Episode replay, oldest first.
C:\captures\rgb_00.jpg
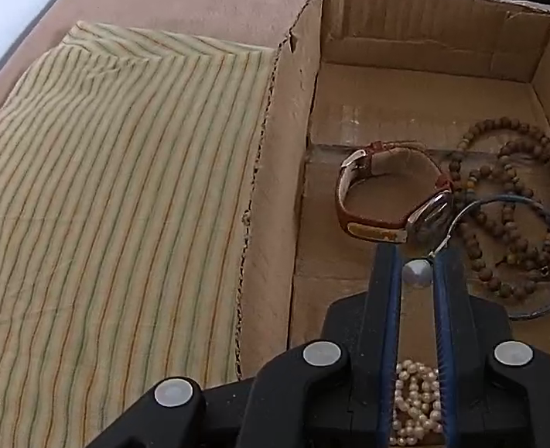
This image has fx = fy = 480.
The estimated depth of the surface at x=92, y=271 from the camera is 23.8 centimeters.
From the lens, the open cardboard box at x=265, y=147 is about 19.7 centimeters away.
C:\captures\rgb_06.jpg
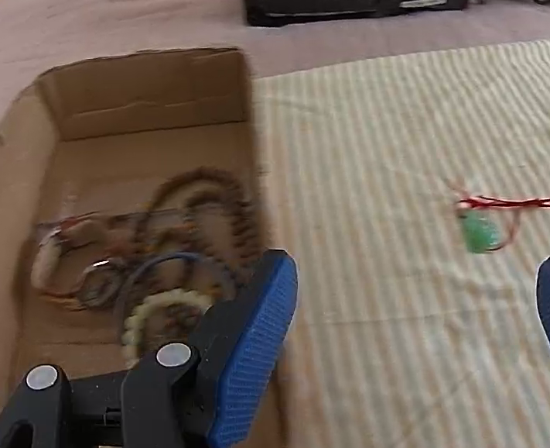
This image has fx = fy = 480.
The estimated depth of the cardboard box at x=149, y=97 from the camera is 32.2 centimeters.
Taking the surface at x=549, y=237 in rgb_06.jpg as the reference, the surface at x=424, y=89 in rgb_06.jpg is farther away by 9.0 centimeters.
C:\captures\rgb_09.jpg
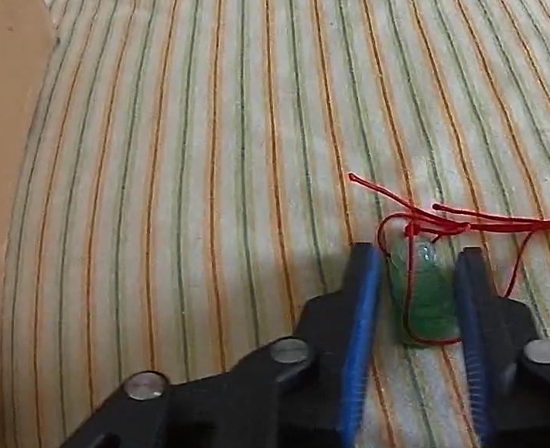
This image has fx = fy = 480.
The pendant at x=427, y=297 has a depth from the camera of 11.8 centimeters.
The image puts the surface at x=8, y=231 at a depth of 13.9 centimeters.
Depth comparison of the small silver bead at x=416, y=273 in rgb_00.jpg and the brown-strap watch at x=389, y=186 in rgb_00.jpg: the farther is the brown-strap watch.
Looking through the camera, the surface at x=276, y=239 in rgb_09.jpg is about 13.0 centimeters away.
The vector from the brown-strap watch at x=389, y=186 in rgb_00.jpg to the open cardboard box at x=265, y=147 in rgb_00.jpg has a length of 8.5 centimeters.
